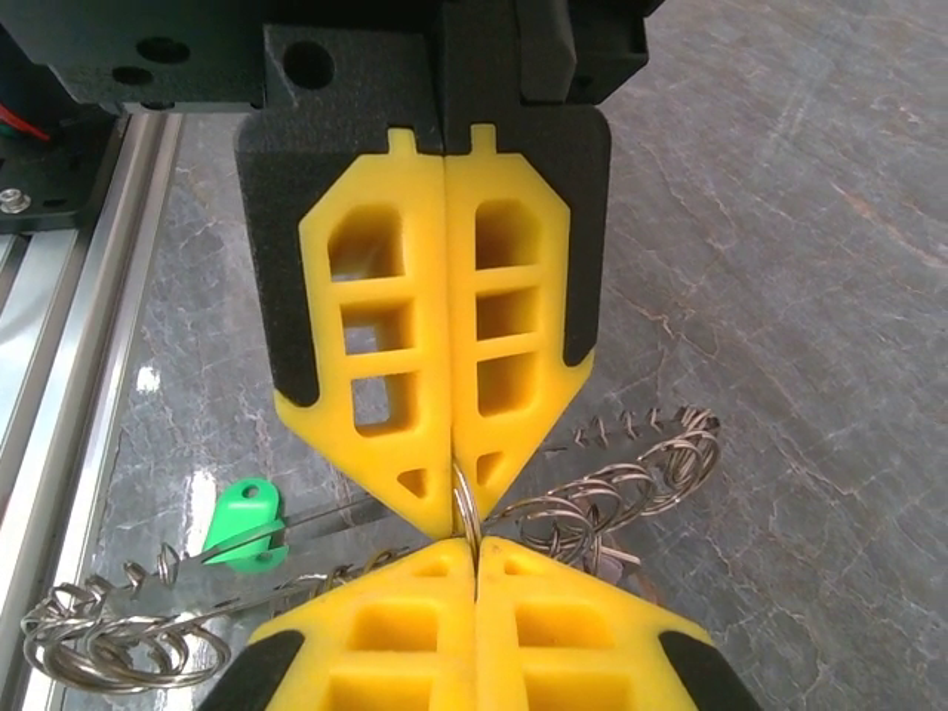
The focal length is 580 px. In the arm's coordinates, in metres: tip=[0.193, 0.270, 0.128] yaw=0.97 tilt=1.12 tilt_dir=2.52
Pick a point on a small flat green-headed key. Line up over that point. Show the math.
Small flat green-headed key: at (243, 526)
Where the gripper would land: (465, 684)
Gap right in the picture: about -0.080 m
Gap up in the picture: about 0.047 m
Picture right, in the arm's axes = (cos(yaw), sin(yaw)) = (cos(0.97), sin(0.97)) = (0.565, 0.825)
Picture up, in the arm's axes = (-sin(yaw), cos(yaw)) = (-0.825, 0.565)
Move = gap right * picture right + gap up * picture up = -0.080 * (0.565, 0.825) + 0.047 * (-0.825, 0.565) = (-0.084, -0.039) m
Target = tip + move = (0.193, 0.270) + (-0.084, -0.039) = (0.109, 0.231) m
Distance to move = sqrt((-0.084)^2 + (-0.039)^2) = 0.093 m
Already lined up (within 0.02 m)? 0.093 >= 0.02, so no
